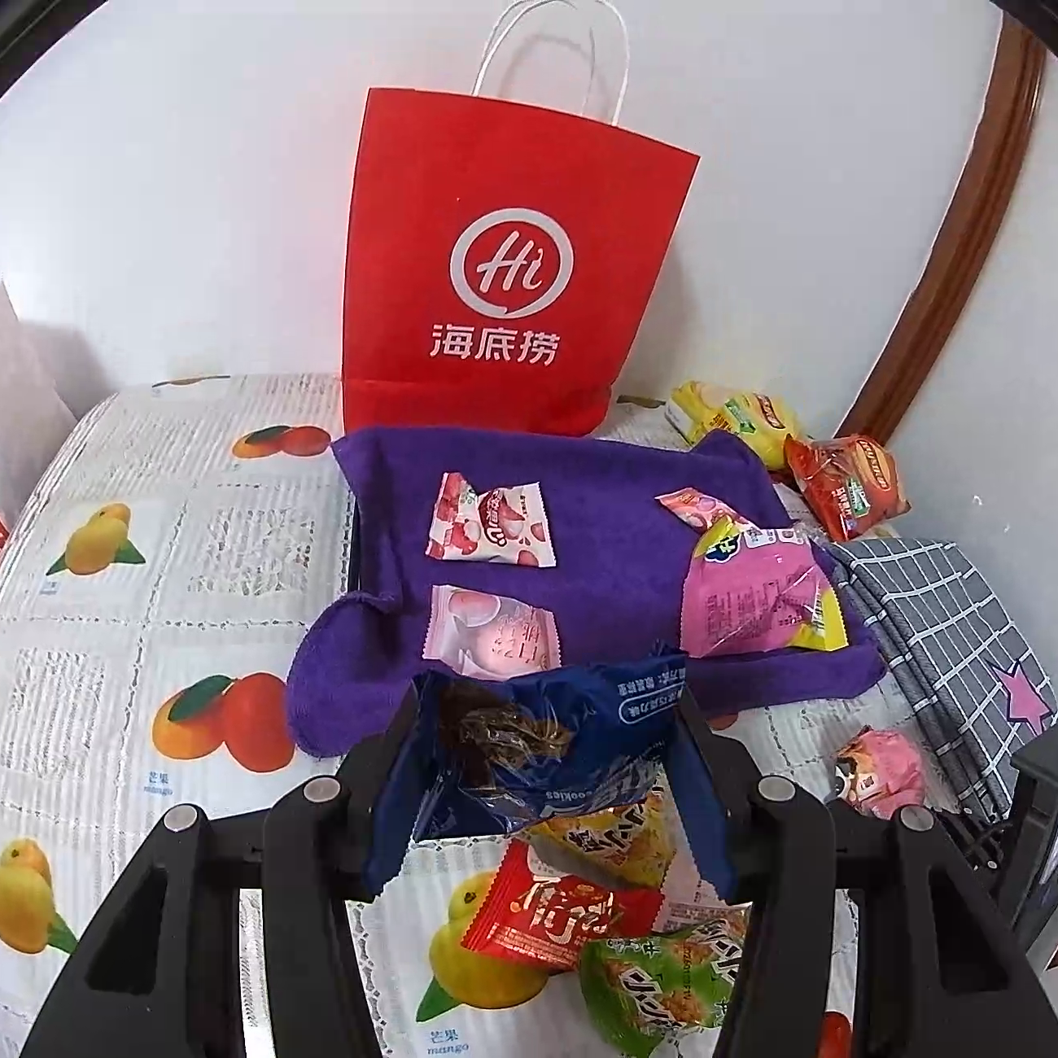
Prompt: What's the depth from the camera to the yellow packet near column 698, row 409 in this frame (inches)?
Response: Somewhere near 18.6 in.

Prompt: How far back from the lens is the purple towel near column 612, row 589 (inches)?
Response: About 12.6 in from the camera.

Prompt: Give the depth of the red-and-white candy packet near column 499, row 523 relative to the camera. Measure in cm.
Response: 31.8 cm or so.

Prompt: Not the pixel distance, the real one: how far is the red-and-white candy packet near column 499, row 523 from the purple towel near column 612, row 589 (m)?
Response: Somewhere around 0.084 m.

